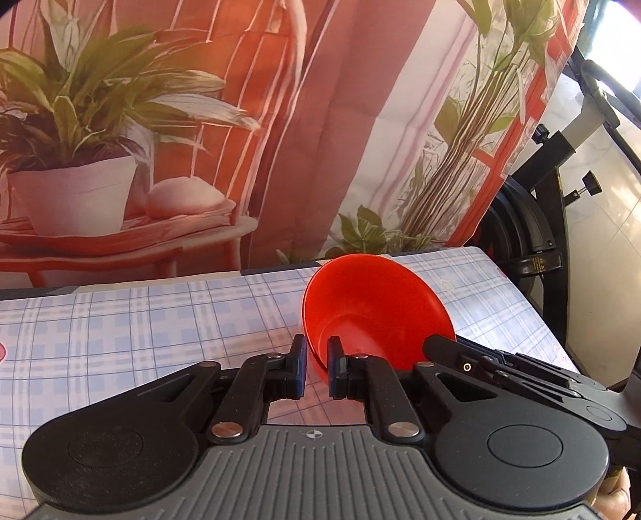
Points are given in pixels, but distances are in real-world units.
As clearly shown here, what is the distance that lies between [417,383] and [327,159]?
317 millimetres

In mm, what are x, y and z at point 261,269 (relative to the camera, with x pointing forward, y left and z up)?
(289, 51, 0)

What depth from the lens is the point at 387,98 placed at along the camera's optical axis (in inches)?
12.14

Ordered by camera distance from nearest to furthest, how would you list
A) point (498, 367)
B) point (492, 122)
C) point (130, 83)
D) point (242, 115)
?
point (498, 367)
point (130, 83)
point (242, 115)
point (492, 122)

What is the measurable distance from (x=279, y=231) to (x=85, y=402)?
0.33 m

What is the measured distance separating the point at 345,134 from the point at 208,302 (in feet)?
0.81

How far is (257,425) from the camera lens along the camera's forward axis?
0.208 feet

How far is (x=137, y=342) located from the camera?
0.19m

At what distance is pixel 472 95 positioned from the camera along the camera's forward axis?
1.105ft

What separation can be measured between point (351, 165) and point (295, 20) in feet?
0.68

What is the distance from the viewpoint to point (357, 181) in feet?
1.30

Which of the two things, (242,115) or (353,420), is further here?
(242,115)

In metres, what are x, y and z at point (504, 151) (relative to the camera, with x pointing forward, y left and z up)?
(0.467, -0.374, 0.233)

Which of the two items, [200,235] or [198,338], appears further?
[200,235]

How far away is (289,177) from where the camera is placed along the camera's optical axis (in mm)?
354

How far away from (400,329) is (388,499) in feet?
0.64

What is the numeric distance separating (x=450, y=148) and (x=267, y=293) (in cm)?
36.1

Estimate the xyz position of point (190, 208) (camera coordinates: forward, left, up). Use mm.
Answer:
(315, 141, 70)

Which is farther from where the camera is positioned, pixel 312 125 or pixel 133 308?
pixel 312 125

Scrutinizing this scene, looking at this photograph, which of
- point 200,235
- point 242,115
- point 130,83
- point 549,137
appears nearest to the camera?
point 130,83

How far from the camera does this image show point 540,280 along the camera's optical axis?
59.6cm

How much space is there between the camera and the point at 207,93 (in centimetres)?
22.5

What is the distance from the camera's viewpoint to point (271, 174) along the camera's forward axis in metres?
0.34
